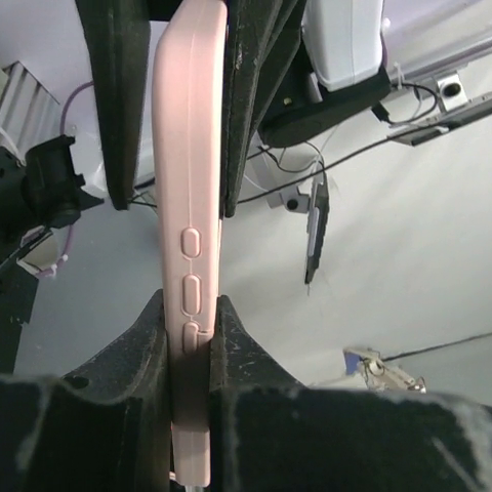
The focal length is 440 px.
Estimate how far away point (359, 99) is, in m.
0.413
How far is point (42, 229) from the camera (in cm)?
55.0
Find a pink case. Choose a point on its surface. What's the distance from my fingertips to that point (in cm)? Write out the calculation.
Where the fingertips would meet: pixel (198, 300), depth ≈ 14.9 cm
Pink case: pixel (189, 58), depth ≈ 7.7 cm
Forward = object depth - fingertip depth = 7.7 - 14.9 = -7.2 cm
Right of the fingertips ≈ 0.1 cm
Down from the fingertips ≈ -5.0 cm
Total distance = √(forward² + right² + down²) = √((-7.2)² + 0.1² + (-5.0)²) = 8.8 cm
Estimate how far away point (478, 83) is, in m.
0.985
